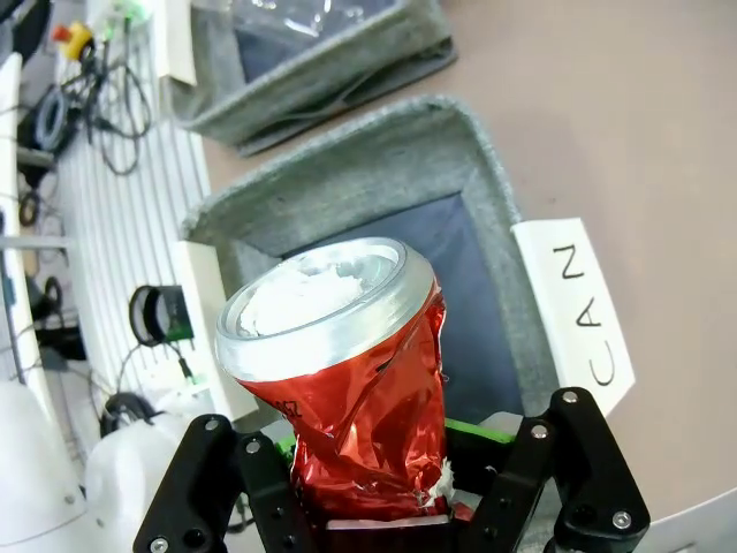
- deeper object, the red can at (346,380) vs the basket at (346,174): The basket.
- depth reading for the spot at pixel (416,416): 10 cm.
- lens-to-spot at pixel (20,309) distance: 59 cm.
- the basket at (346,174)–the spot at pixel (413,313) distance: 23 cm.
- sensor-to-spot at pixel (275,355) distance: 9 cm.
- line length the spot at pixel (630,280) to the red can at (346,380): 28 cm.
